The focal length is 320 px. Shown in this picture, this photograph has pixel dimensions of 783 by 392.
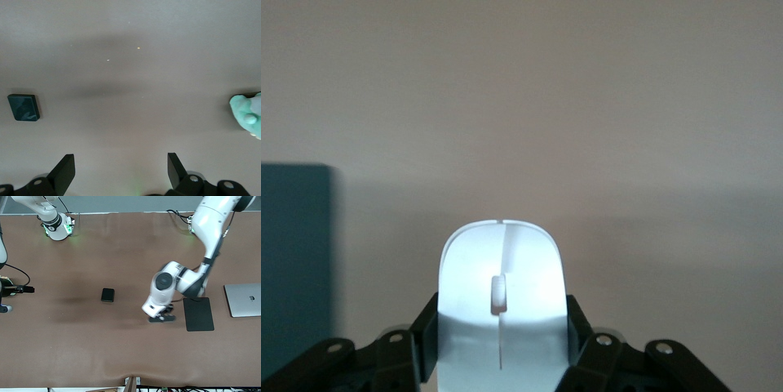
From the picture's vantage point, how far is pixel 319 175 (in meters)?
0.275

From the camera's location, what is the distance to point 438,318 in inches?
5.11

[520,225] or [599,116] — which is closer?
[520,225]

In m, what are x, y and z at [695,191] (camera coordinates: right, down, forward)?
(0.140, -0.006, 0.257)

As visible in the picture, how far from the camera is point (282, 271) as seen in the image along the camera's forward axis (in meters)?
0.280

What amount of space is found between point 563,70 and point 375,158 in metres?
0.176

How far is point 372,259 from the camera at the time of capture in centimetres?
27.6

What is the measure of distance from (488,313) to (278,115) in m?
0.277

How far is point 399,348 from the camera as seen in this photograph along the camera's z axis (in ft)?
0.364

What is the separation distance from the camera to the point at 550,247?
5.22 inches

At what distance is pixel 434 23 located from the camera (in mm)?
264

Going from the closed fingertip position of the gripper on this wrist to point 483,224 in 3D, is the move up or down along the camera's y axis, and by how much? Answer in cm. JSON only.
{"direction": "up", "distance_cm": 5.2}

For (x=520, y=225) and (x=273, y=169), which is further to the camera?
(x=273, y=169)

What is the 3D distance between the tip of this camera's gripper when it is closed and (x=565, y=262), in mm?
112

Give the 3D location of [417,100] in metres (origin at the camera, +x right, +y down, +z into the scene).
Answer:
(-0.091, -0.084, 0.268)

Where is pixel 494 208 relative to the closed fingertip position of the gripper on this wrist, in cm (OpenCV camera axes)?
(-1.5, -5.5, 10.3)

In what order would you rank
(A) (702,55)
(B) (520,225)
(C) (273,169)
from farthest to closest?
1. (C) (273,169)
2. (A) (702,55)
3. (B) (520,225)

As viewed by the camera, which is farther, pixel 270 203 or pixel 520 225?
pixel 270 203

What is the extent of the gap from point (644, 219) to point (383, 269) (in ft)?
0.747

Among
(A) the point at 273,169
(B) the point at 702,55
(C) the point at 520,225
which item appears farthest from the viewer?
(A) the point at 273,169

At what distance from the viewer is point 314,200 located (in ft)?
0.905

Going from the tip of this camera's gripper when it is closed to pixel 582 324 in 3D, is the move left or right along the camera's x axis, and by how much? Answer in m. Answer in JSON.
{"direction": "right", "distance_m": 0.034}

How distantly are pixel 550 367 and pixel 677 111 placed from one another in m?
0.220

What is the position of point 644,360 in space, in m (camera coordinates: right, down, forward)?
(0.042, 0.056, 0.110)

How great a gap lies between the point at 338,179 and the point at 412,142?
0.074m

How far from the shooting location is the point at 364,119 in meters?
0.271

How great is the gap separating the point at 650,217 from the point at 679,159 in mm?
53
